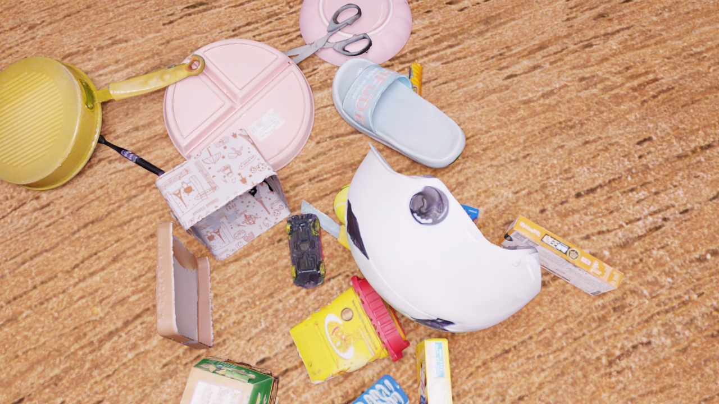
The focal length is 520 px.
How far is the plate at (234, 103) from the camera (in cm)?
78.8
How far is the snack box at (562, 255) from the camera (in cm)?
71.4
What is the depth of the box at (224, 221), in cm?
66.4
